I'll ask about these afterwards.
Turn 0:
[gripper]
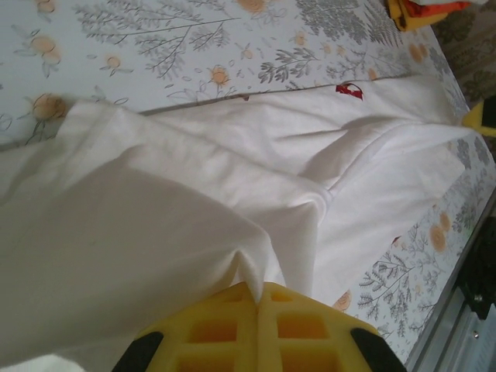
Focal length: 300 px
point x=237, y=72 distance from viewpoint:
285mm.
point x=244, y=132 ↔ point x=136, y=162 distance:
99mm.
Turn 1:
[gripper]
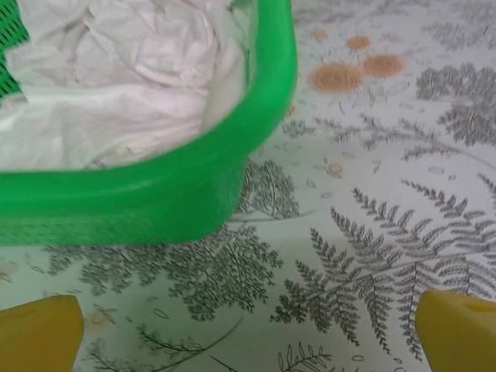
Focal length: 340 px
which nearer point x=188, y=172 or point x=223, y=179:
Point x=188, y=172.
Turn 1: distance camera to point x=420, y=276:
165mm.
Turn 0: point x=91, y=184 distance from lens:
178mm.
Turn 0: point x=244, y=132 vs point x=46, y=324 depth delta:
120mm.
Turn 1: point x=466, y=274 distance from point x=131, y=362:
165mm.
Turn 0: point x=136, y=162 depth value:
190mm.
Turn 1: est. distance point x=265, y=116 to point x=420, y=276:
116mm.
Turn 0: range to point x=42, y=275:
150mm.
